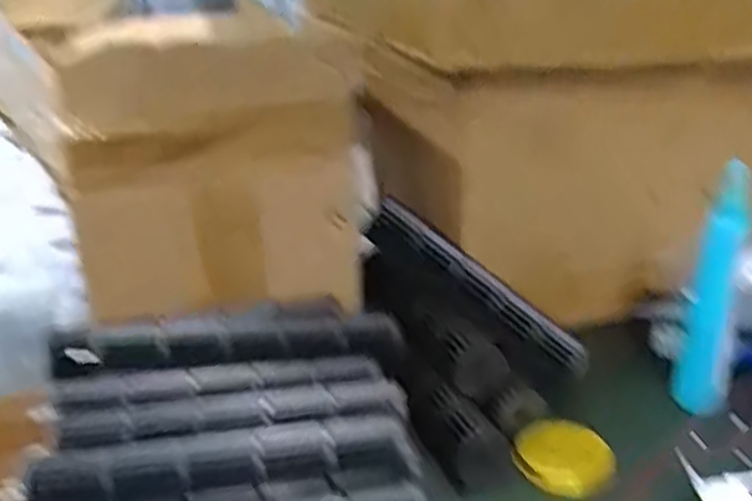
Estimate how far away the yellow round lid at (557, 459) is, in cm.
62.5
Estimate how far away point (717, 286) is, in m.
0.652
